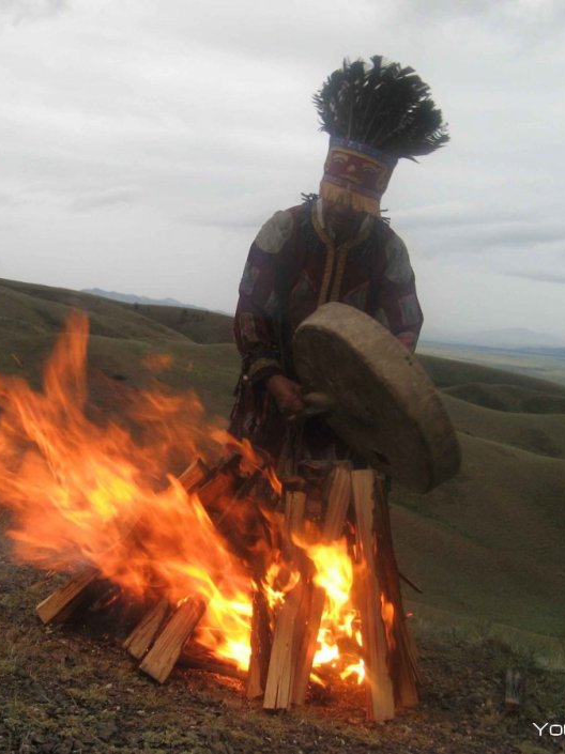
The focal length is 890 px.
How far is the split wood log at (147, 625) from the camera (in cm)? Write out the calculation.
Endpoints: (169, 601), (129, 655)
Actual span ≈ 35.4 cm
Apparent span = √((169 - 129)² + (655 - 601)²) = 67 px
Depth = focal length × actual span / apparent span = 890 × 35.4 / 67 = 470.2 cm
